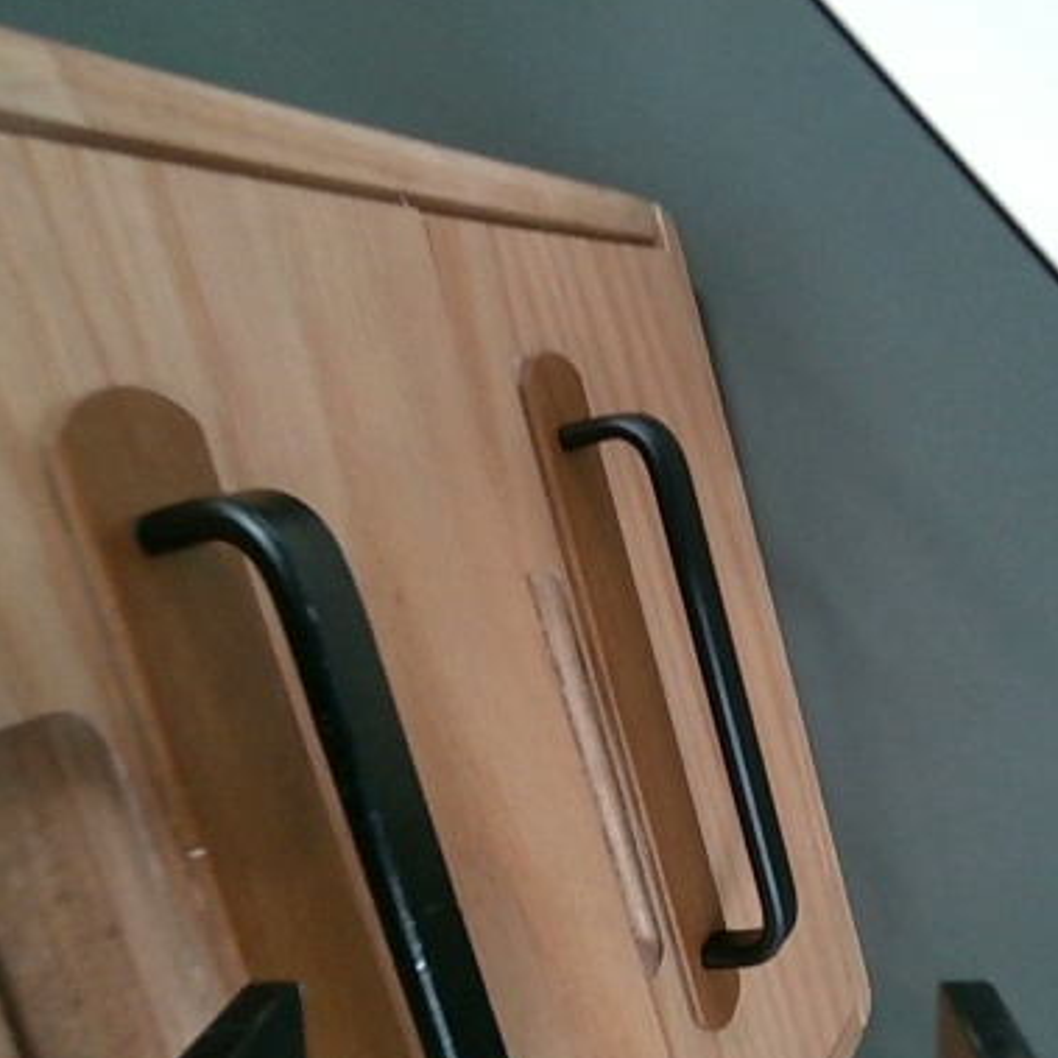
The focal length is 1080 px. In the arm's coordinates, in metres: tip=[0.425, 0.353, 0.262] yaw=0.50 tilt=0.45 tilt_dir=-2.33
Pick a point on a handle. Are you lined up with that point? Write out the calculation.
Handle: at (729, 950)
Spot straight below the gripper: (971, 592)
Offset right in the picture ≈ -0.044 m
Offset up in the picture ≈ -0.087 m
Picture right, in the arm's axes = (cos(yaw), sin(yaw)) = (cos(0.50), sin(0.50)) = (0.878, 0.479)
Picture up, in the arm's axes = (-sin(yaw), cos(yaw)) = (-0.479, 0.878)
Move = offset right × picture right + offset up × picture up = -0.044 × (0.878, 0.479) + (-0.087) × (-0.479, 0.878) = (0.003, -0.097) m
New position = tip + move = (0.425, 0.353) + (0.003, -0.097) = (0.428, 0.256) m
Distance to move = √(0.003² + (-0.097)²) = 0.097 m
Lined up (within 0.02 m)? 0.097 ≥ 0.02, so no
